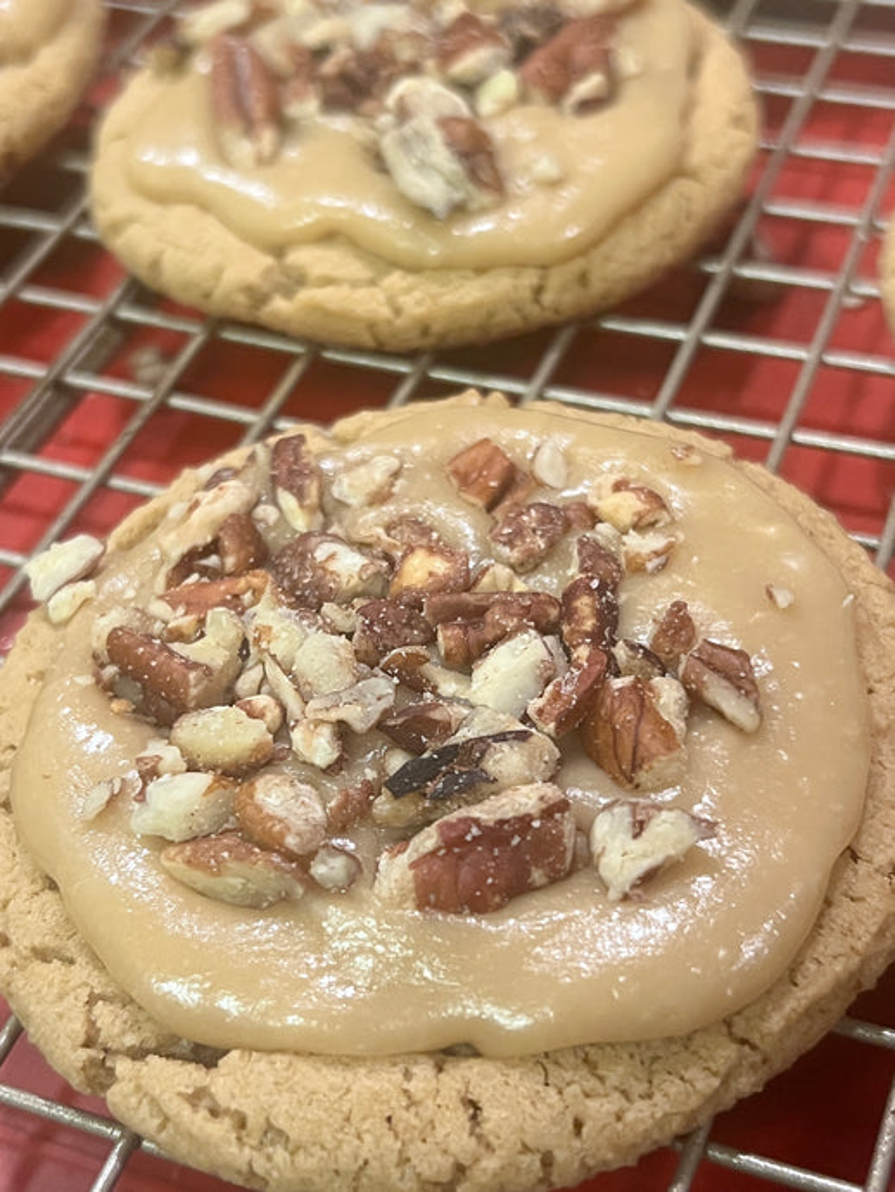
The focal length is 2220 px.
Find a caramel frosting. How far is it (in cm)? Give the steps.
Pixel: (546, 926)
Edge pixels: (69, 913), (857, 671)
Size in pixels = √((857 - 69)² + (913 - 671)²) = 824 px
Physical size ≈ 8.3 cm
Distance = focal length × physical size / size in pixels = 2220 × 8.3 / 824 = 22.4 cm
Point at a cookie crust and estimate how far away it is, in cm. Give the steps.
Pixel: (429, 298)
Edge pixels: (133, 272), (735, 199)
Size in pixels = √((735 - 133)² + (272 - 199)²) = 606 px
Physical size ≈ 8.2 cm
Distance = focal length × physical size / size in pixels = 2220 × 8.2 / 606 = 30.0 cm
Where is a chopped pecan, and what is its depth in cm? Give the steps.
Pixel: (482, 854)
Edge pixels: (377, 894), (572, 819)
Size in pixels = √((572 - 377)² + (894 - 819)²) = 209 px
Physical size ≈ 2.0 cm
Distance = focal length × physical size / size in pixels = 2220 × 2.0 / 209 = 21.2 cm
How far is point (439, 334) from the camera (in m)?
0.299
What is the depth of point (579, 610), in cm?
23.6
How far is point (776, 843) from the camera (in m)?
0.221
